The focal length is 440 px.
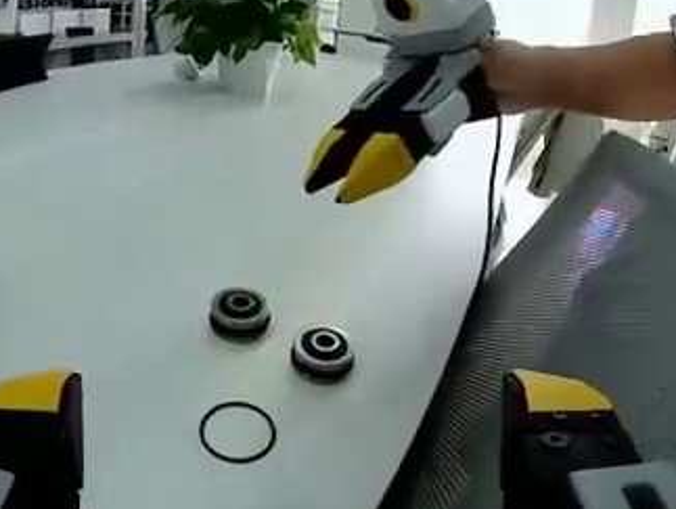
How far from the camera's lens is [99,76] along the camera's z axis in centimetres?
94.8

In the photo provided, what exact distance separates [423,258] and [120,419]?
32.0cm

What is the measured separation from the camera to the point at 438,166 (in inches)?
27.58

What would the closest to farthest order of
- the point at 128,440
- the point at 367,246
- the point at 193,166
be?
the point at 128,440 < the point at 367,246 < the point at 193,166

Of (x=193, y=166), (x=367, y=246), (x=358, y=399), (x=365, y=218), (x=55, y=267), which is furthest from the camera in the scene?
(x=193, y=166)

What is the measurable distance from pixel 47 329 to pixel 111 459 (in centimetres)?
12.1

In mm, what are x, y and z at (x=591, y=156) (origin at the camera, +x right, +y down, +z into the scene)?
(230, -78, 344)

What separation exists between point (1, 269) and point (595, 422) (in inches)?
16.16

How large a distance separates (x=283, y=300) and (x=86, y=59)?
2.899 m

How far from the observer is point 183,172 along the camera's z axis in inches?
20.92

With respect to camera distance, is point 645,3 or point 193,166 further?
point 645,3

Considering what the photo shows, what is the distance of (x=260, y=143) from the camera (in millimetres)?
670

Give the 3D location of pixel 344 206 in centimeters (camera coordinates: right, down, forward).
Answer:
(0.7, -5.7, 52.0)

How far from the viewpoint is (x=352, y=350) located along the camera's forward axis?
29.4 cm

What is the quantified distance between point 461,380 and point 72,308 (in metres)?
0.301

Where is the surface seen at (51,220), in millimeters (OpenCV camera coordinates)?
(-290, -23, 381)

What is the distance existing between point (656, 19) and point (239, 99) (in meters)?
5.710

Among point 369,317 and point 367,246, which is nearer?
point 369,317

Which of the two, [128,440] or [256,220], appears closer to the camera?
[128,440]

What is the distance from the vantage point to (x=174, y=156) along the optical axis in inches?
22.77

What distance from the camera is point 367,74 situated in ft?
4.749

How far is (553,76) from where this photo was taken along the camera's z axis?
0.999 feet

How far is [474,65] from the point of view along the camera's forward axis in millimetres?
252
